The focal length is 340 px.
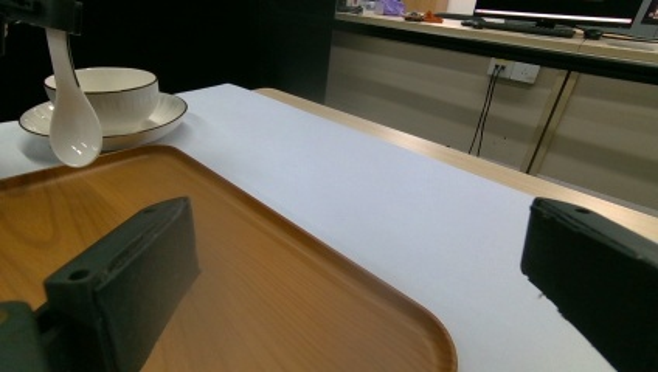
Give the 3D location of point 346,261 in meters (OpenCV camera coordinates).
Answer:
(0.013, 0.055, 0.244)

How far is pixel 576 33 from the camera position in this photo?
52.50 inches

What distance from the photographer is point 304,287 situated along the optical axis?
23.0cm

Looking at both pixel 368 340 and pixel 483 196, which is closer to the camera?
pixel 368 340

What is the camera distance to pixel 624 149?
1.110 meters

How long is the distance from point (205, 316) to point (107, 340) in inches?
6.46

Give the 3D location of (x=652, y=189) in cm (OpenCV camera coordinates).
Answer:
(106.3, 1.4, 110.0)

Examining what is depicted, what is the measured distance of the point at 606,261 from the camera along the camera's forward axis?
6.4 centimetres

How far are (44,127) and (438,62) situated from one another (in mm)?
1314

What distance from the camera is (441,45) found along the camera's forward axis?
1.229m

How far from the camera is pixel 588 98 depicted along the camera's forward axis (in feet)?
3.683

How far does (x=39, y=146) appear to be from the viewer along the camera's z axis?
1.281 feet

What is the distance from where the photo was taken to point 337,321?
8.20 inches

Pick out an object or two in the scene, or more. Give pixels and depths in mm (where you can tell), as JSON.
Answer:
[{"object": "tray", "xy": [256, 285], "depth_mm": 228}, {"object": "bowl", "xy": [104, 89]}, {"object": "spoon", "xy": [70, 117], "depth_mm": 270}]

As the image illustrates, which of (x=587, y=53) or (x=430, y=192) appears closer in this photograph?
(x=430, y=192)

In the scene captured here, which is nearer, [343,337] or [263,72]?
[343,337]

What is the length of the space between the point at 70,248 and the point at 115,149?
166mm

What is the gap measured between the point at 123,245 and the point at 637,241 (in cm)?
9.7
